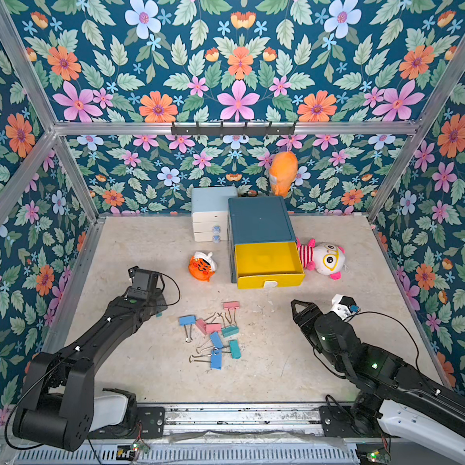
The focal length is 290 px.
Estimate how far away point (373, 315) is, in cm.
71.6
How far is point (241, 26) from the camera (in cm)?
74.5
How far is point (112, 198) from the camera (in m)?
1.21
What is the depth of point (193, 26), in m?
0.74
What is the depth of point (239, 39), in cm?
76.9
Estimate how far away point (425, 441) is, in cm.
56.3
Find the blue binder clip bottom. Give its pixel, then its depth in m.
(216, 355), 0.845 m
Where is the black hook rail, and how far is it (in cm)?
(269, 129), 94.1 cm
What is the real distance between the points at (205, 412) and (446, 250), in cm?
84.4
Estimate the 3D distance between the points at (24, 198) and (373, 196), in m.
1.26
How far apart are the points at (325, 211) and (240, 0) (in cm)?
82.9
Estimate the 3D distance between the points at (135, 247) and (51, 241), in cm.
28.5
